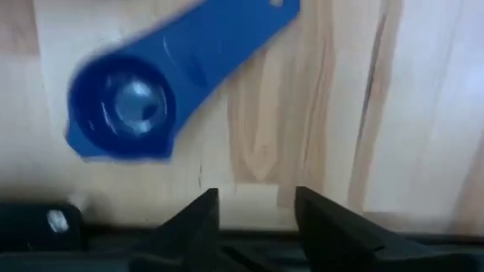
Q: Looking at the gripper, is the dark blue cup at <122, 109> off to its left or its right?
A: left
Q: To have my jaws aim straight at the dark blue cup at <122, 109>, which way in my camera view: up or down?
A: up
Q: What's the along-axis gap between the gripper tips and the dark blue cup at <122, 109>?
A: about 42 millimeters
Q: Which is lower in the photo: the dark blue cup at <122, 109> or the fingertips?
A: the fingertips
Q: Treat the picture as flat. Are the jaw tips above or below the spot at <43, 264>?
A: above
